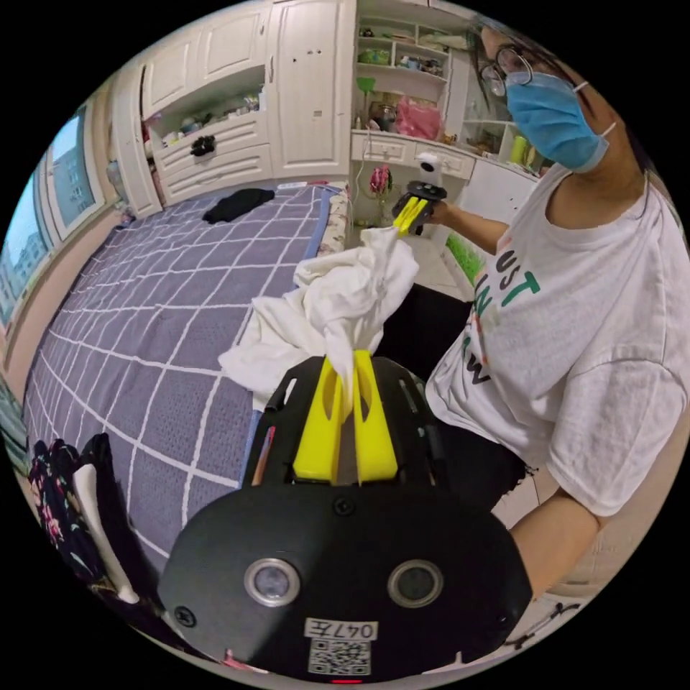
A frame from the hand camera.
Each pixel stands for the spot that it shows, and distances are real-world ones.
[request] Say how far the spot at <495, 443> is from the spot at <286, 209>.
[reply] 144.9 cm
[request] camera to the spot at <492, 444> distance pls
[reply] 32.8 cm
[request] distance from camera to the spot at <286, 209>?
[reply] 103.7 cm
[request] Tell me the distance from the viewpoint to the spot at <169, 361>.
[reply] 44.4 cm
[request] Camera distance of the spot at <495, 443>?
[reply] 32.8 cm
